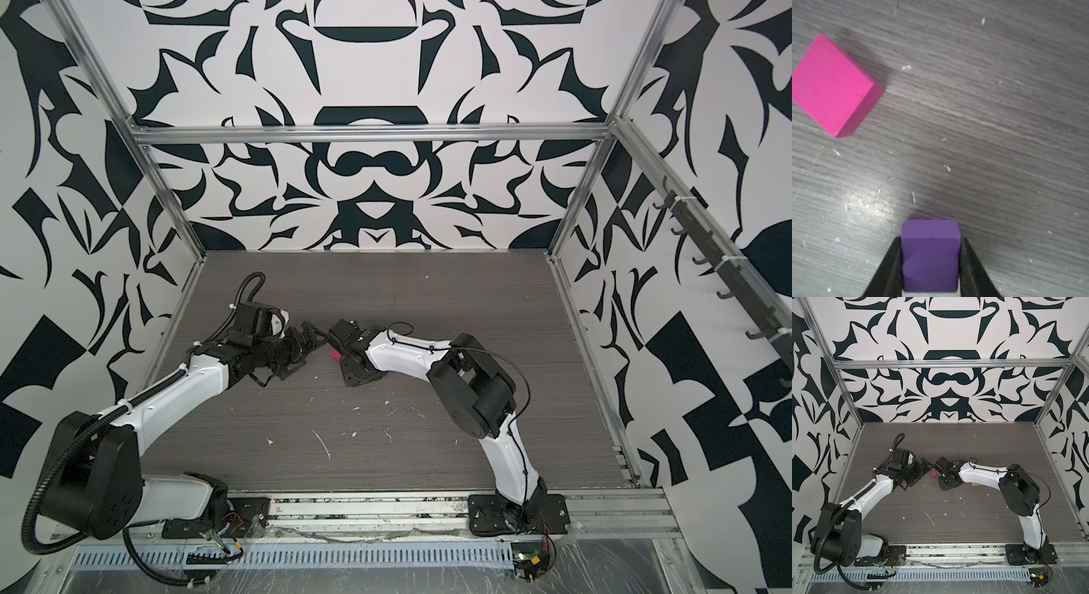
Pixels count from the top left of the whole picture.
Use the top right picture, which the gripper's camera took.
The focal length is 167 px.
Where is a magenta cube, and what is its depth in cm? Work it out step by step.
Pixel: (828, 87)
Edge pixels: (807, 114), (855, 62)
Span in pixels = √((855 − 807)² + (114 − 62)²) = 71 px
Physical span ≈ 3.0 cm
Distance = focal length × physical span ÷ span in pixels = 167 × 3.0 ÷ 71 = 7.1 cm
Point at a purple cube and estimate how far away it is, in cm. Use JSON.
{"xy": [930, 254], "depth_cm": 8.1}
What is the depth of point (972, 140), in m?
0.087
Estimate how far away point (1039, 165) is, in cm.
8.8
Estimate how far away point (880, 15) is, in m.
0.079
